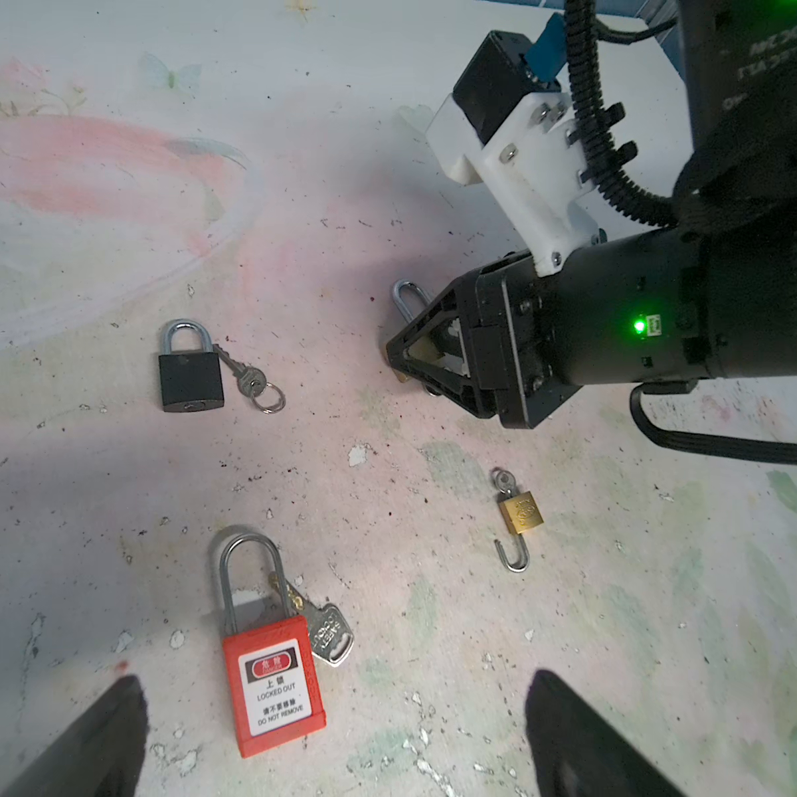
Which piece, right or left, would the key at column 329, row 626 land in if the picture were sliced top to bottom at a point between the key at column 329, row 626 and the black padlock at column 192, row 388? right
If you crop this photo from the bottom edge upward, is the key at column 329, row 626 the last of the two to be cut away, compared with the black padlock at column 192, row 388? no
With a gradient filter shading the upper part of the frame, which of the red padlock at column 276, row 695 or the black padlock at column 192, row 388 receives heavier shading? the black padlock
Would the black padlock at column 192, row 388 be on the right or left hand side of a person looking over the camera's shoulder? left
